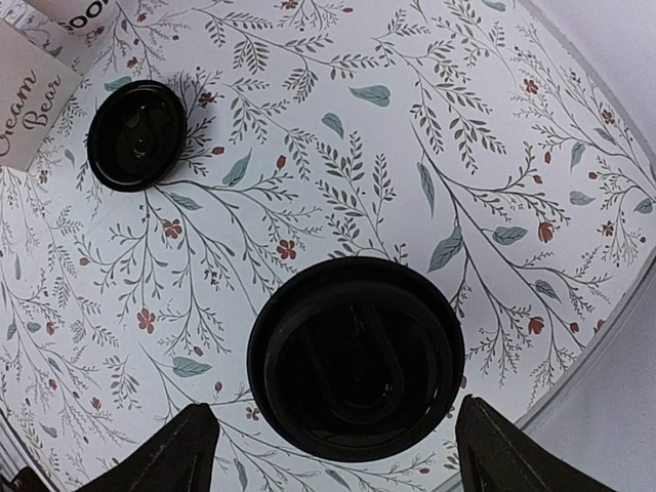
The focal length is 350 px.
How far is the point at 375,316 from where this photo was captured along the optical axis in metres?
0.12

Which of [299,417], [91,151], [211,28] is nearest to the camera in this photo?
[299,417]

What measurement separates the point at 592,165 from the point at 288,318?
11.48 inches

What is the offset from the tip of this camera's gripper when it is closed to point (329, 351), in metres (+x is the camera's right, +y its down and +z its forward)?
(-0.001, -0.013, 0.030)

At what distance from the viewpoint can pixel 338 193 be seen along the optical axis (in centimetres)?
24.6

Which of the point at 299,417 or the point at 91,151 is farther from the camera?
the point at 91,151

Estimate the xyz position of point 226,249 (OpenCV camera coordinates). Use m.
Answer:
(-0.075, 0.004, 0.245)

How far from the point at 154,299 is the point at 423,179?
222 millimetres

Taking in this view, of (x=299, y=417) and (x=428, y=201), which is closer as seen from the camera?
(x=299, y=417)

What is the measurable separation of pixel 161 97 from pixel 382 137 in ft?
0.56

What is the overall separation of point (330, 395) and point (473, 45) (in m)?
0.29

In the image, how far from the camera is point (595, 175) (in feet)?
0.80

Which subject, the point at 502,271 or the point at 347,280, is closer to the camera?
the point at 347,280

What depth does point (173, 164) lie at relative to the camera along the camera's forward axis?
0.23 m

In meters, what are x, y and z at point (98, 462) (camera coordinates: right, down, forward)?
(-0.220, 0.209, 0.237)

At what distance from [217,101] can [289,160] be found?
7.9 centimetres

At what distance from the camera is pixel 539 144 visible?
9.63 inches

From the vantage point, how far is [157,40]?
0.26 metres

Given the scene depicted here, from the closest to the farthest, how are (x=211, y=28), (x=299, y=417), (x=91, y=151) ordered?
(x=299, y=417)
(x=91, y=151)
(x=211, y=28)

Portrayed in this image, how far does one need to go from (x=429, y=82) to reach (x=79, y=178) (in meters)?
0.31

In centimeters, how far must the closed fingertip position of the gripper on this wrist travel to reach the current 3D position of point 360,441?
3.6

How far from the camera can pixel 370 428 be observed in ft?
0.39

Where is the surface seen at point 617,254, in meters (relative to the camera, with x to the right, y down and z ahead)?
(0.257, 0.010, 0.238)

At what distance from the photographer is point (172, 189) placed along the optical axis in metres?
0.25

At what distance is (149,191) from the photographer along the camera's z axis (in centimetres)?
24.9

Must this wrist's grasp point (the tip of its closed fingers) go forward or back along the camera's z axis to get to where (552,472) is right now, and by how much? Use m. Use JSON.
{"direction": "back", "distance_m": 0.042}

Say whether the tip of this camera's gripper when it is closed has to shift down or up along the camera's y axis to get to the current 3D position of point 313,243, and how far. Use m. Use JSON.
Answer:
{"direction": "up", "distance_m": 0.052}
